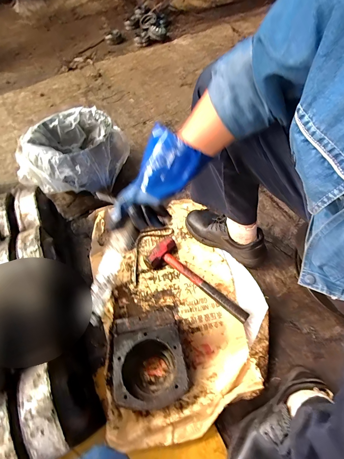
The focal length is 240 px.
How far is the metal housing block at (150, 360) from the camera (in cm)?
57.8
